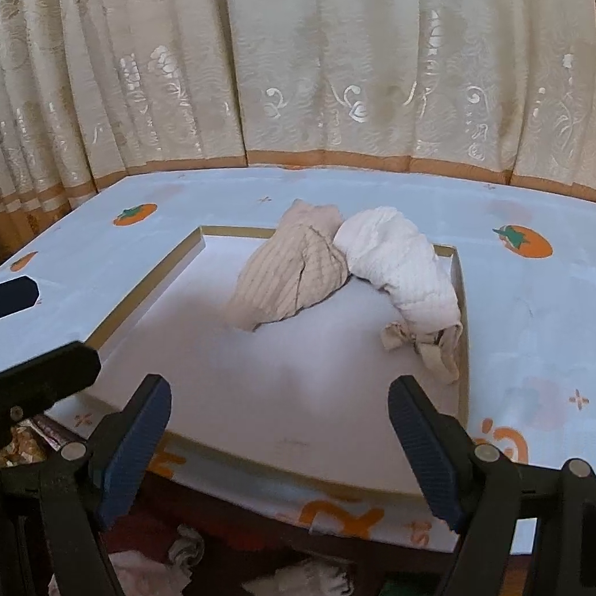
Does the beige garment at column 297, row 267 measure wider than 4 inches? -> Nope
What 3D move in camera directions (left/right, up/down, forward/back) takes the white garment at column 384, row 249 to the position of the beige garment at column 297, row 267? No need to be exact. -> Left 3 inches, down 1 inch and forward 1 inch
